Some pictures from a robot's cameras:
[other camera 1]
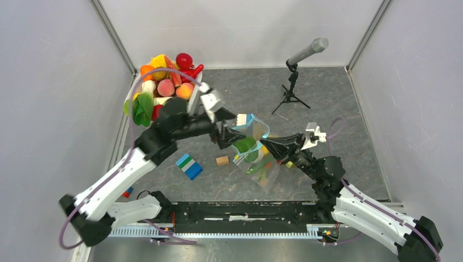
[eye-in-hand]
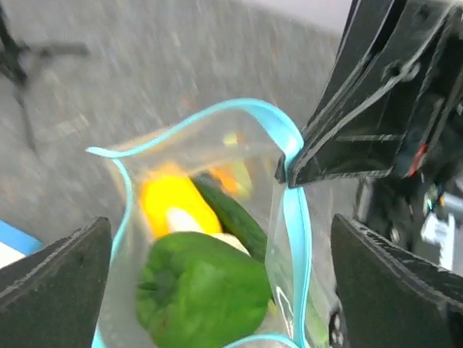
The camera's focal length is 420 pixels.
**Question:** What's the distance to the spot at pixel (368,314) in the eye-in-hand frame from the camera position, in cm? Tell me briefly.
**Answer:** About 11.0 centimetres.

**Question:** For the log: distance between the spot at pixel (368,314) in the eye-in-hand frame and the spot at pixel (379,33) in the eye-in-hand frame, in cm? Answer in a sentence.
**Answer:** I get 17.1 centimetres.

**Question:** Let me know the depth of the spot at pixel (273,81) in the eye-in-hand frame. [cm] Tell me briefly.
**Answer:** 64.5 centimetres, roughly.

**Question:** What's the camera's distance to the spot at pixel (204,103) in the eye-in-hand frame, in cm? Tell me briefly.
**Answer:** Depth: 60.0 centimetres.

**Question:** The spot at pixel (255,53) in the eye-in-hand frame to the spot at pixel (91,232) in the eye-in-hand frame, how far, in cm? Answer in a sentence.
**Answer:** They're about 58.9 centimetres apart.

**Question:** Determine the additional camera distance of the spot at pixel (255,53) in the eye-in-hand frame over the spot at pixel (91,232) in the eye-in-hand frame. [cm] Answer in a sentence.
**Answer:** The gap is 54.4 centimetres.

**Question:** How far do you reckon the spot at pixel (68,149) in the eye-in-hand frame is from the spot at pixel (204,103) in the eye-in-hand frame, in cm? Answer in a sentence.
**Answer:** I'd say 19.6 centimetres.

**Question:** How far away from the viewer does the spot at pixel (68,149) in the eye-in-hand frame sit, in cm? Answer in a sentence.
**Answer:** It's roughly 52.5 centimetres from the lens.

